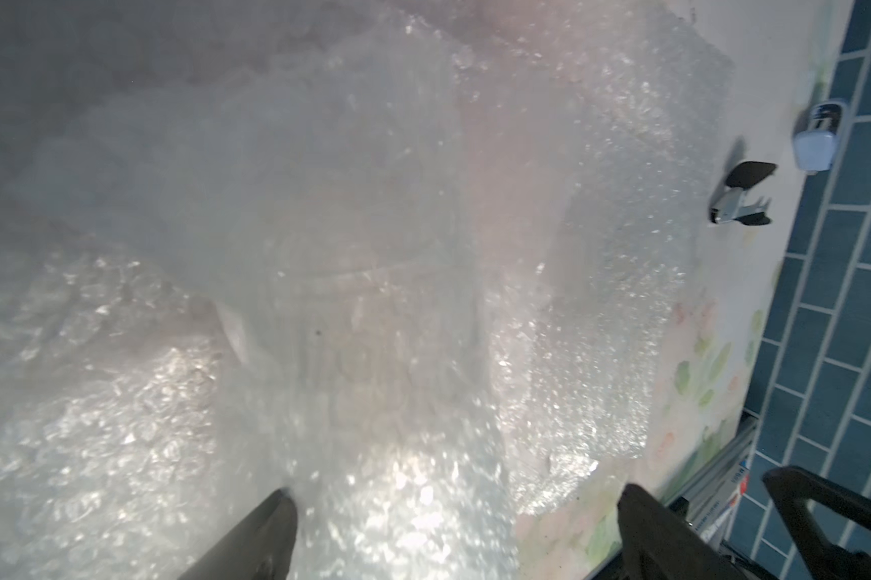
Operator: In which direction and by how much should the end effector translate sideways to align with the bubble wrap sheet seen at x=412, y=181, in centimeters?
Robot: 2.0 centimeters to the left.
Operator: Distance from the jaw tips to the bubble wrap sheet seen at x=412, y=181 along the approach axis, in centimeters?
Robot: 8.7 centimeters.
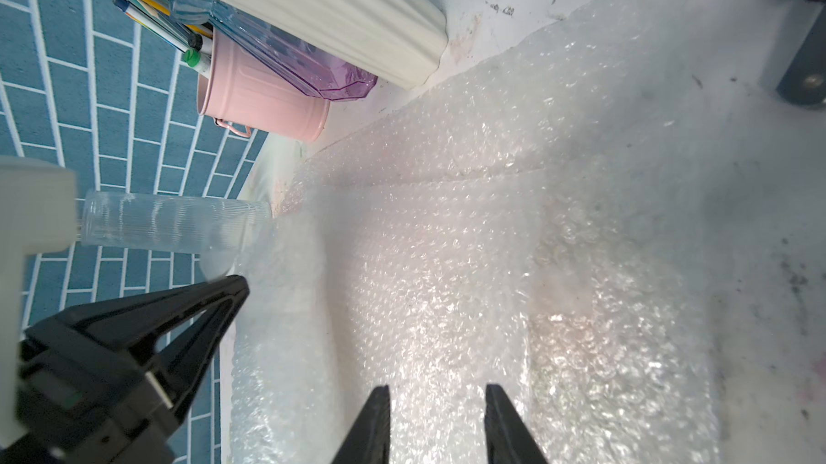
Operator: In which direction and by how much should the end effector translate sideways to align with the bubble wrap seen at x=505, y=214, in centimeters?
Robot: 4.4 centimeters to the right.
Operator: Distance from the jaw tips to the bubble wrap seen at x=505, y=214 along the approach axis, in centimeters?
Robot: 10.1 centimeters.
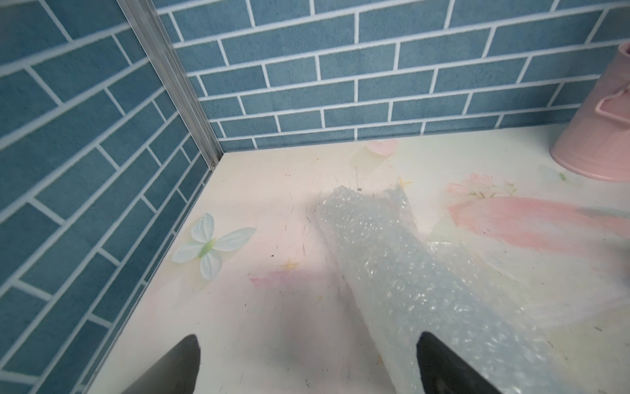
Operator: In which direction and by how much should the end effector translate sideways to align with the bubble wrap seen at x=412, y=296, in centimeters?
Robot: 6.9 centimeters to the right.
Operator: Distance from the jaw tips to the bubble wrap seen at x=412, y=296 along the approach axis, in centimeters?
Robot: 4.3 centimeters.
